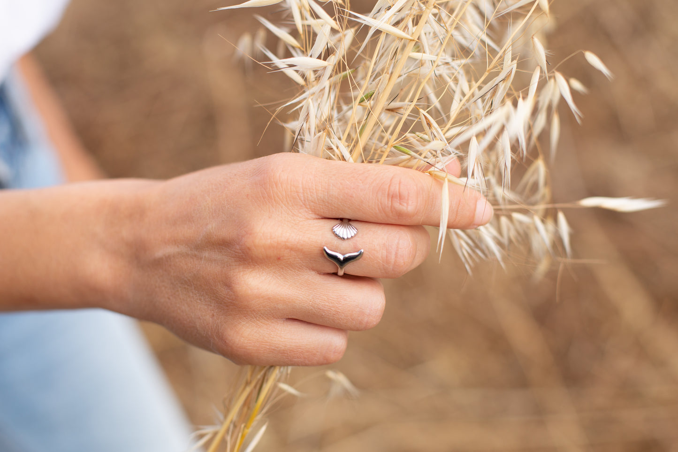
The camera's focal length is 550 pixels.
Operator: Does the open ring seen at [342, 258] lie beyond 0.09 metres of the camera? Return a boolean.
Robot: True
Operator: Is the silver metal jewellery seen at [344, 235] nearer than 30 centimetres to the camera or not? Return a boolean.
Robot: True
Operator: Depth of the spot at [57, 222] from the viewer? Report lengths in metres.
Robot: 0.239 metres.
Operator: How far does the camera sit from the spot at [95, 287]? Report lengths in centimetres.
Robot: 23.7 centimetres.
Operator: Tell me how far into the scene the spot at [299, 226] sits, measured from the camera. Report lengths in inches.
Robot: 7.8 inches.
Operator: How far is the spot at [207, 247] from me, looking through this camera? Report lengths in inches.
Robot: 8.4 inches.
